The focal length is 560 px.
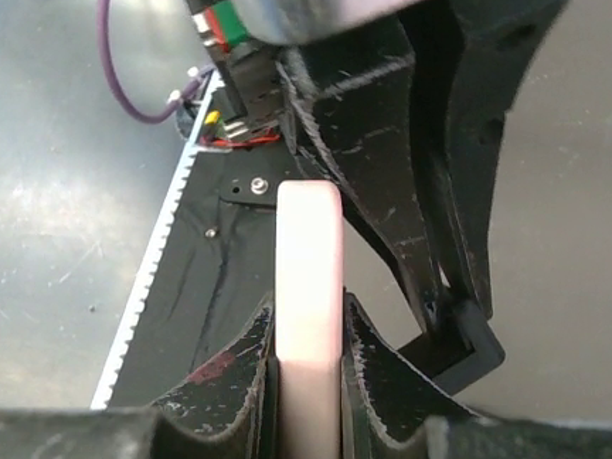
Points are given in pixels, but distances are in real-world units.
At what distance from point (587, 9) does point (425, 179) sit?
0.422m

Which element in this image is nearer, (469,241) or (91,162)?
(469,241)

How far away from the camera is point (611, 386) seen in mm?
329

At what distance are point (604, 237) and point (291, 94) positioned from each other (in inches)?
13.33

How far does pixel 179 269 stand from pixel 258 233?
0.067 m

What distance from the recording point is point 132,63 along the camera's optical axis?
550mm

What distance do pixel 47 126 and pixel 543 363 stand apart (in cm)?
47.3

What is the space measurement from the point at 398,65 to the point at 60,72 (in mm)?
554

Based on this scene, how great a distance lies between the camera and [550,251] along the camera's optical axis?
375 mm

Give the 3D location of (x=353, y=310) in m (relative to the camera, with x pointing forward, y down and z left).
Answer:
(0.127, 0.019, -0.011)

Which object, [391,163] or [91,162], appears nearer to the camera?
[391,163]

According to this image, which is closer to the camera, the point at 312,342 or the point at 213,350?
the point at 312,342

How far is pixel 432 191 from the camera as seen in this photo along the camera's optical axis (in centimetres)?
14.1

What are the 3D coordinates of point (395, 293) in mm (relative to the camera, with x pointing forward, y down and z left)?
(387, 45, -63)

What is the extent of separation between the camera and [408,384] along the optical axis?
0.086m

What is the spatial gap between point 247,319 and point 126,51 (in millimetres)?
319

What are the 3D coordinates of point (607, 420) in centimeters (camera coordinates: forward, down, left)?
(32.2, 11.4, -18.0)

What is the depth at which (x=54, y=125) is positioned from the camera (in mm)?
532

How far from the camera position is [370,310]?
0.386 meters

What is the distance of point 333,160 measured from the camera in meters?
0.113

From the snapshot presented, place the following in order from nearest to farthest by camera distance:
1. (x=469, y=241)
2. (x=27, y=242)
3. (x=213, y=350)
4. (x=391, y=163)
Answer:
(x=391, y=163) < (x=469, y=241) < (x=213, y=350) < (x=27, y=242)

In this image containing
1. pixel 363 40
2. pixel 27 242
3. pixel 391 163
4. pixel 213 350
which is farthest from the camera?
pixel 27 242

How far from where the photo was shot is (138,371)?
15.72 inches
